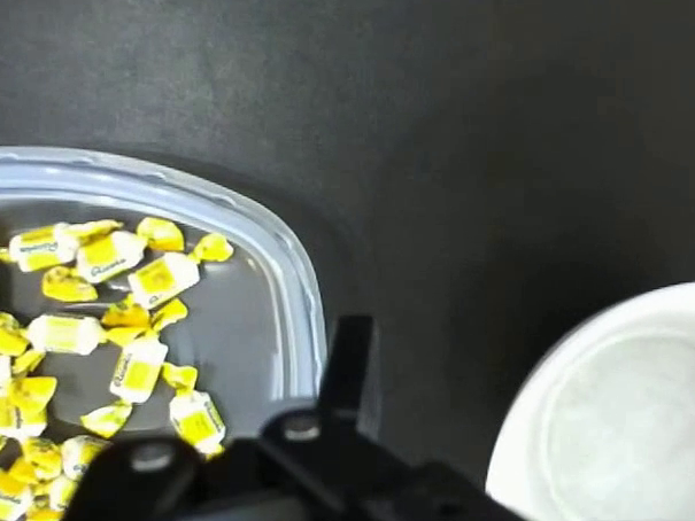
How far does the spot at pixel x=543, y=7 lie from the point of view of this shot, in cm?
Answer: roughly 33.2 centimetres
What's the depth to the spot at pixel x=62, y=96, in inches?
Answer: roughly 13.5 inches
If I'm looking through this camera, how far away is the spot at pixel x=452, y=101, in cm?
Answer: roughly 34.0 centimetres
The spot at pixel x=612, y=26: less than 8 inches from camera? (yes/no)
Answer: no
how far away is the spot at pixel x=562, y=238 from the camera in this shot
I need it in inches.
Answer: roughly 13.6 inches
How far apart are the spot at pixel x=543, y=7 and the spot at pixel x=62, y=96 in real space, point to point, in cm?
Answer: roughly 19.2 centimetres
